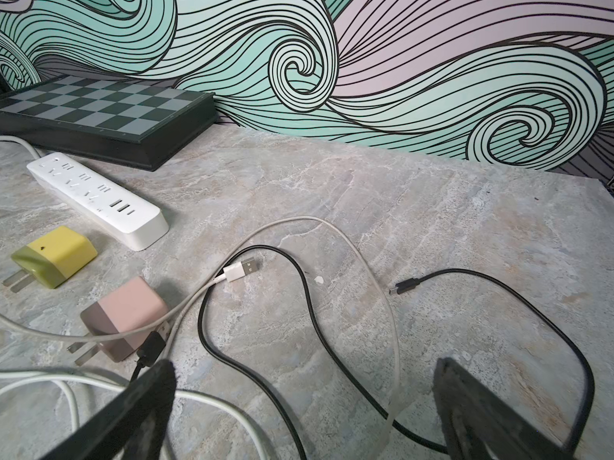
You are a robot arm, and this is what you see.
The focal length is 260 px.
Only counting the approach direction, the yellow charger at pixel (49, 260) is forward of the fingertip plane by 13 cm.
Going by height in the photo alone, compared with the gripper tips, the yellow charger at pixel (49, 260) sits higher.
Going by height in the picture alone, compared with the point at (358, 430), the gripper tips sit higher.
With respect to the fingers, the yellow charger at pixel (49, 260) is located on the left.
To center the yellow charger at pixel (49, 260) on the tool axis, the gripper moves 22 cm left and 4 cm down.
